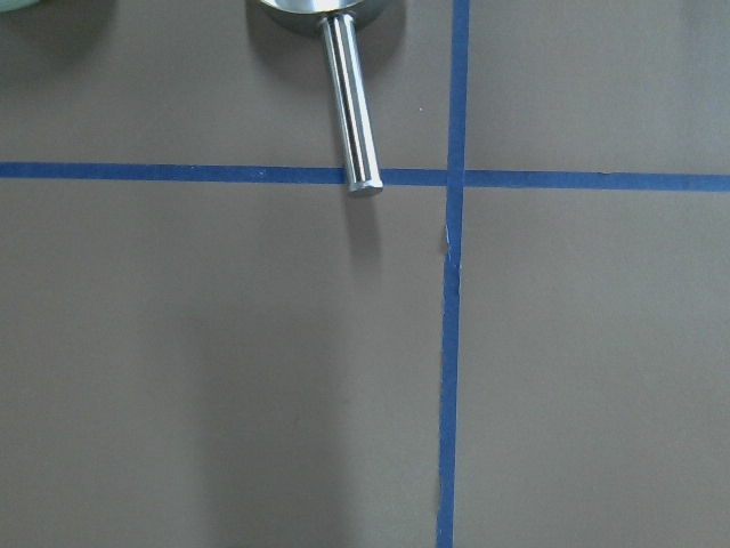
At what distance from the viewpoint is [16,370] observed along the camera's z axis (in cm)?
33.3

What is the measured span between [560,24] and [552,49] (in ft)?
0.05

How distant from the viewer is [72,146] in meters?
0.33

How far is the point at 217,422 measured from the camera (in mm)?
329

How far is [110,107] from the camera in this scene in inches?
12.92

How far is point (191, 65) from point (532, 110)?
8.31 inches

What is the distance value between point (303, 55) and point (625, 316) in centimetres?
25.2

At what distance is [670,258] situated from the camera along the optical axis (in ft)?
1.04

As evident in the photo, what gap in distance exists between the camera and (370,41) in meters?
0.32

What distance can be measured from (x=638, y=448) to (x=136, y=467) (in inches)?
12.20

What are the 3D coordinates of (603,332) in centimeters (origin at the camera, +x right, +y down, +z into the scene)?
(14.4, 3.7, 32.0)

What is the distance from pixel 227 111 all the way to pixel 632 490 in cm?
33.9

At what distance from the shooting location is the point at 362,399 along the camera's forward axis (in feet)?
1.07

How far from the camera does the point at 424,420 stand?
0.32 metres

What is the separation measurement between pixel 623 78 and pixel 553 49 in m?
0.04

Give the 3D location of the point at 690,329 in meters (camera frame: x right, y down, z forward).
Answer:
(0.196, 0.034, 0.318)

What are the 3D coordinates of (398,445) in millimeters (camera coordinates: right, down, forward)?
(20, 107, 325)

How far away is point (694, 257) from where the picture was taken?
1.041ft
